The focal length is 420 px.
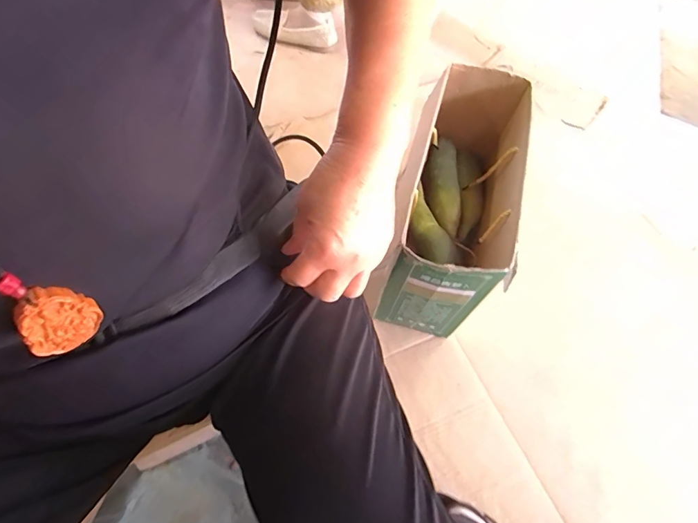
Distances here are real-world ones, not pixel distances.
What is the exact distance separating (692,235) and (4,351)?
1.161 meters

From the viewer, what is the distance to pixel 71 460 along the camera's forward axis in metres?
0.336

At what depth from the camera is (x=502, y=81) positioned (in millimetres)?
683

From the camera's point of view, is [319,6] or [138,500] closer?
[138,500]

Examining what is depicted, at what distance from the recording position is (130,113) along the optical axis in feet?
0.549

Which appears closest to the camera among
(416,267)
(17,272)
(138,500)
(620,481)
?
(17,272)

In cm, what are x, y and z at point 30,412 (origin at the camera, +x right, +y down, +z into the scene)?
(-22.0, 10.4, 28.4)

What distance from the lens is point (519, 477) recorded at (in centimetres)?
63.5

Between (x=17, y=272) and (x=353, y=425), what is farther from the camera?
(x=353, y=425)

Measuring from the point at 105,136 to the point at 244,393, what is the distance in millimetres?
253

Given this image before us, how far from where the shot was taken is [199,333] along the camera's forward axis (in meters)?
0.300

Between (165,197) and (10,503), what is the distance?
0.279 meters

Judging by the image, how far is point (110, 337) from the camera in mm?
275

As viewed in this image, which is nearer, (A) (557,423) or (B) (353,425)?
(B) (353,425)

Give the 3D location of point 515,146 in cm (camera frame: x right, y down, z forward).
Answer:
(25.6, -17.8, 64.5)

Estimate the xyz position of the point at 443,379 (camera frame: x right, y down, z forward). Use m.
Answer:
(0.156, 0.195, 0.701)

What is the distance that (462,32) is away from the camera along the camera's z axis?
121.9 cm

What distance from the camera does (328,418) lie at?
0.300 m

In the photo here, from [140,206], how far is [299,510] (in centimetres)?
23.7

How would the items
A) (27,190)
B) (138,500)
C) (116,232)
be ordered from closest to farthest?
1. (27,190)
2. (116,232)
3. (138,500)

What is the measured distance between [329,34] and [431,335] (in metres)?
0.830

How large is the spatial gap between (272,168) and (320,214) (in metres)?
0.093

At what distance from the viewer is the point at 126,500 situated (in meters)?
0.586
